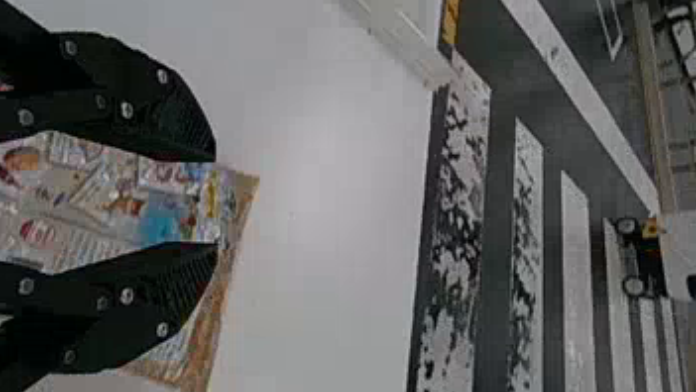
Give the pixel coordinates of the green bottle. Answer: I can't answer that: there isn't a green bottle in the photo.
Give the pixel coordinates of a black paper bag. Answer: I can't see the black paper bag here.
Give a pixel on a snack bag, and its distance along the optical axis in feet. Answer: (159, 216), 0.9 ft
